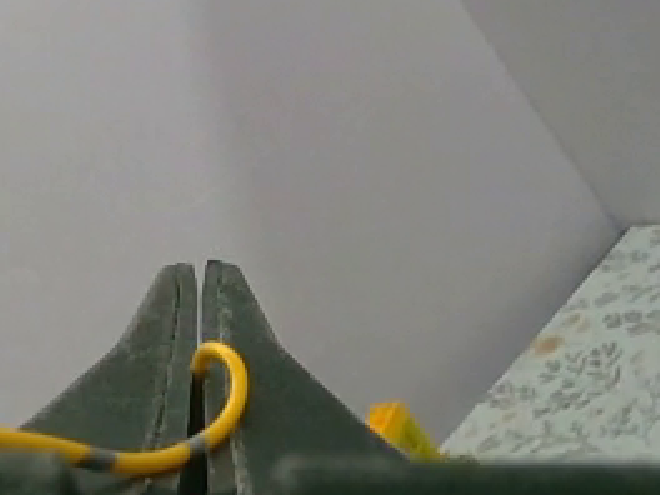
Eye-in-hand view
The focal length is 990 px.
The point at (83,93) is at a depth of 88.3 centimeters.
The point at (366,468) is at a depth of 3.6 centimeters.
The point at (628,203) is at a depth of 109.8 centimeters.
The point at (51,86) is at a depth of 86.9 centimeters.
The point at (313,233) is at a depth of 98.7 centimeters.
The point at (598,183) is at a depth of 111.2 centimeters.
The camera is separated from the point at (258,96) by 95.8 centimeters.
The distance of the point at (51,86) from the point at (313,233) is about 29.6 centimeters.
